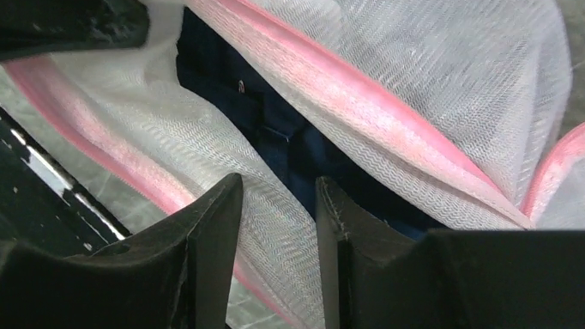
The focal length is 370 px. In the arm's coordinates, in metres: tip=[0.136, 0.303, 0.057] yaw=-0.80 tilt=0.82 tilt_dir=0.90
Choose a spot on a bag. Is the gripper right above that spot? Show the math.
Bag: at (396, 28)
Where the gripper would land: (279, 183)
Gap right in the image ≈ 0.049 m
Gap up in the image ≈ 0.066 m
Image right, in the arm's axes = (cos(yaw), sin(yaw)) = (cos(-0.80), sin(-0.80)) = (0.697, -0.717)
Image up, in the arm's axes = (-sin(yaw), cos(yaw)) = (0.717, 0.697)
Move = gap right × image right + gap up × image up = 0.049 × (0.697, -0.717) + 0.066 × (0.717, 0.697) = (0.081, 0.011) m
Goal = tip + move = (0.136, 0.303) + (0.081, 0.011) = (0.217, 0.314) m
Length of the move = √(0.081² + 0.011²) = 0.082 m
Lined up (within 0.02 m)? 0.082 ≥ 0.02, so no
